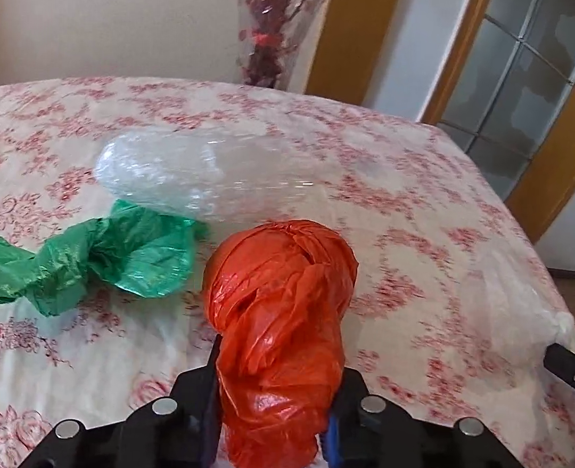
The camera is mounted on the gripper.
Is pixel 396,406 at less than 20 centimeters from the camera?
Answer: Yep.
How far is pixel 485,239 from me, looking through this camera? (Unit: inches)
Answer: 10.8 inches.
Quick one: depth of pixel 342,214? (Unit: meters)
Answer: 0.237 meters.
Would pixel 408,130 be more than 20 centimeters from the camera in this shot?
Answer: Yep.
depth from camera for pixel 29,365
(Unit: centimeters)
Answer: 10.4 centimeters.
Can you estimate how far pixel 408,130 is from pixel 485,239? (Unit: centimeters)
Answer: 20.4 centimeters.
